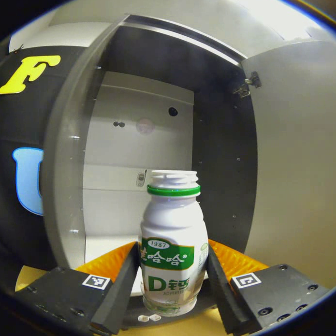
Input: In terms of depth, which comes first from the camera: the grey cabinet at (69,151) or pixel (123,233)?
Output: The grey cabinet at (69,151) is closer.
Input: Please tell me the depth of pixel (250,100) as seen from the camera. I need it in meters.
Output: The camera is 0.312 m from pixel (250,100).
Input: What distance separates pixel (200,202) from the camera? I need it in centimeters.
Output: Around 49.0 cm.
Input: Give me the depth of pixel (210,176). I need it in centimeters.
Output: Roughly 45.6 cm from the viewpoint.
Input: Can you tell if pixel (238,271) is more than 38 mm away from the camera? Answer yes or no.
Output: Yes
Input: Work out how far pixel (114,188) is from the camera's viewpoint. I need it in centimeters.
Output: 43.0 cm or so.
